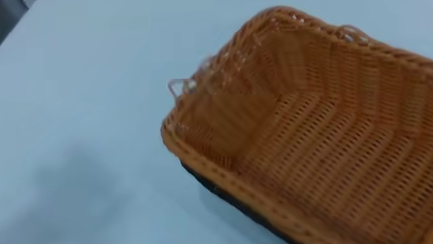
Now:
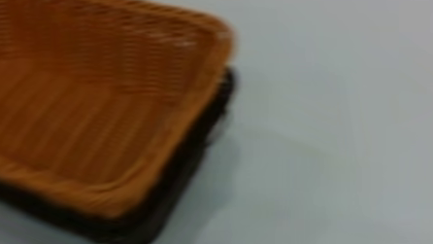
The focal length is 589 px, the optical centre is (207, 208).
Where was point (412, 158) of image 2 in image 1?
out of view
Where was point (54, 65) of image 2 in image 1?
[339, 101]
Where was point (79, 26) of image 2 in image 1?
[369, 75]
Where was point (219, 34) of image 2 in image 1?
out of view
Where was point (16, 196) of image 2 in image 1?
out of view
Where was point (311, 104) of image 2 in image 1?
out of view
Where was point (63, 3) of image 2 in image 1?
[357, 54]
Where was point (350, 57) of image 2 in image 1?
out of view
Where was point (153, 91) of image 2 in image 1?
out of view
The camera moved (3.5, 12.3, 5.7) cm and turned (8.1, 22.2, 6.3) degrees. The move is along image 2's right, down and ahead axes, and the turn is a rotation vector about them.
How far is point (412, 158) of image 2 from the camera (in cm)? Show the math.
In image 1: out of view, so can't triangulate
Depth ~ 55.6 cm
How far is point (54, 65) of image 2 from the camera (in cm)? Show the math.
In image 1: (339, 101)
Lens distortion: small
Corrected for the turn = (339, 101) rotated by (-8.1, -22.2, -6.3) degrees = (100, 186)
Parallax in y = 186 - 65 = 121 px
Pixels from centre = 186 - 208 = -22 px
Depth = (focal length * move down - pixels from centre * move ahead) / parallax = (589 * 12.3 - (-22) * 5.7) / 121 = (7244.7 - (-125.4)) / 121 = 7370.1 / 121 = 60.9 cm
